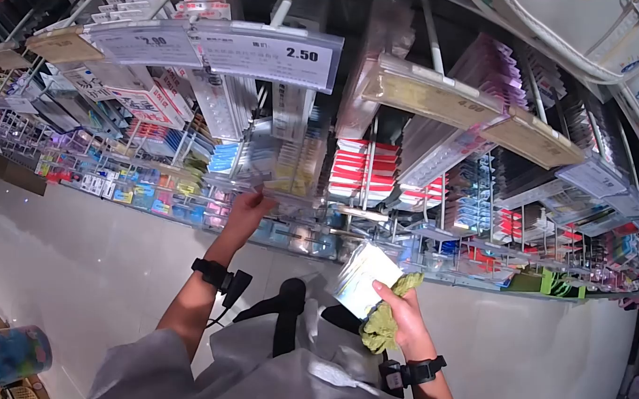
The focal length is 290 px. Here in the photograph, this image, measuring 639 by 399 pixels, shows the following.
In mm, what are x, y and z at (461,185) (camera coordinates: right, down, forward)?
(318, -32, 596)

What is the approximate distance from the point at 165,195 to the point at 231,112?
975mm

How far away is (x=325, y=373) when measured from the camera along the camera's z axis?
32.2 centimetres

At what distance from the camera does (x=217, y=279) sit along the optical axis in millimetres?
437

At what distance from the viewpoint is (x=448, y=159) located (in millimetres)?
311

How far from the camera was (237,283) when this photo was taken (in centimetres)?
45.7

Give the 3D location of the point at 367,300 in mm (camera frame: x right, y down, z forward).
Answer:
(76, 157, 432)

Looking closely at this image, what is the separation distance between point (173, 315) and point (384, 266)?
0.336 metres

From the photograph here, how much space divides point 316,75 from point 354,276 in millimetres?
342

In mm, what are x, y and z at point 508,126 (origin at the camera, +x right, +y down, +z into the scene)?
(122, -47, 154)

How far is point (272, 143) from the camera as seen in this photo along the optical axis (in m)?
0.511

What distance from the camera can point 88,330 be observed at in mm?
1138

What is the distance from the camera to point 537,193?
0.334m

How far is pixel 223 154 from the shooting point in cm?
50.2

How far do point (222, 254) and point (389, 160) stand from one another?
1.160ft

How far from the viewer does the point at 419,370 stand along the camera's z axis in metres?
0.375
